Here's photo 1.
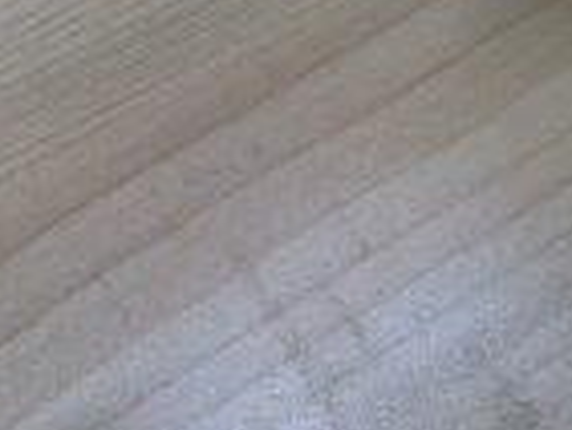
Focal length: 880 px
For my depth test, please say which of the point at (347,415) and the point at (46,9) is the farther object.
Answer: the point at (46,9)
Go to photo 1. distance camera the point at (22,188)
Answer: about 0.137 m
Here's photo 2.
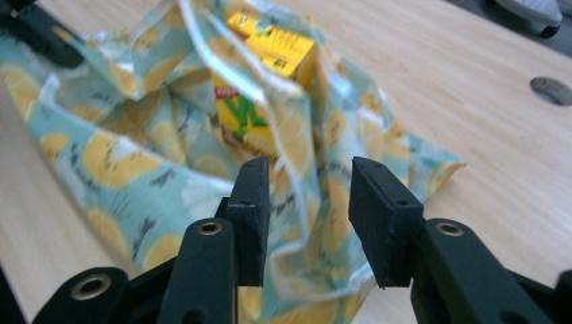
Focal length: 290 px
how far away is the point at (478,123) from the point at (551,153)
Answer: about 0.071 m
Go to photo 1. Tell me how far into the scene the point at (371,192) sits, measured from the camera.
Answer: about 0.133 m
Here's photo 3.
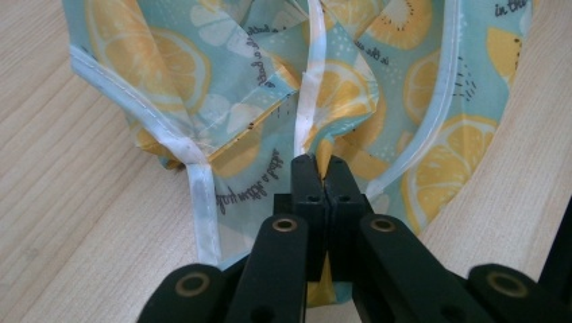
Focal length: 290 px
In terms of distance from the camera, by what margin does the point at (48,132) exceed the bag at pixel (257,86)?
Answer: about 0.024 m
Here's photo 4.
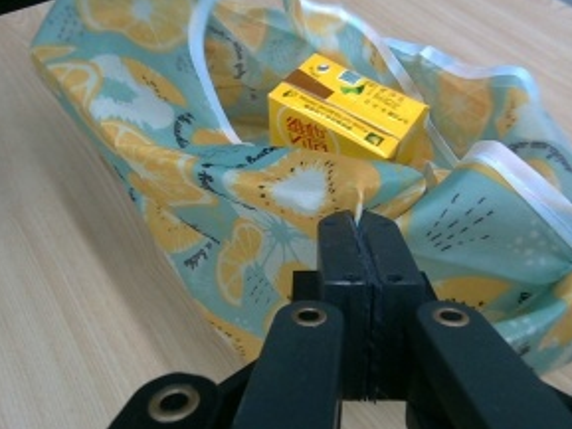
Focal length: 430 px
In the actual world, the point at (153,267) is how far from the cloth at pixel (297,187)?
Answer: about 0.152 m
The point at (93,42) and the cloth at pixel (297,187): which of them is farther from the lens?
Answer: the point at (93,42)
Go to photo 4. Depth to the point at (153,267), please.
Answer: about 0.266 m
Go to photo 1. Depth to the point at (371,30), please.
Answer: about 0.145 m
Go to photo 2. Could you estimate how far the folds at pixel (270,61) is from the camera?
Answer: about 0.179 m
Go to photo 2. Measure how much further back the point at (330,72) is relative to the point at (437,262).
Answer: about 0.135 m
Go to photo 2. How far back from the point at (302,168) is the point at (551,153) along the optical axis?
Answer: about 0.122 m
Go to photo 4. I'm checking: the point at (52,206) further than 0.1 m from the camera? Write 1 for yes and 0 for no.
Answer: 1
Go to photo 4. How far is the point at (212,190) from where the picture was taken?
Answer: about 0.167 m
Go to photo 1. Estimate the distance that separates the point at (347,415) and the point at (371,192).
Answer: about 0.034 m
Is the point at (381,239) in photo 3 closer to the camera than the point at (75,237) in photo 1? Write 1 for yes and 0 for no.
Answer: 1
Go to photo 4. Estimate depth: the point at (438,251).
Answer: about 0.151 m
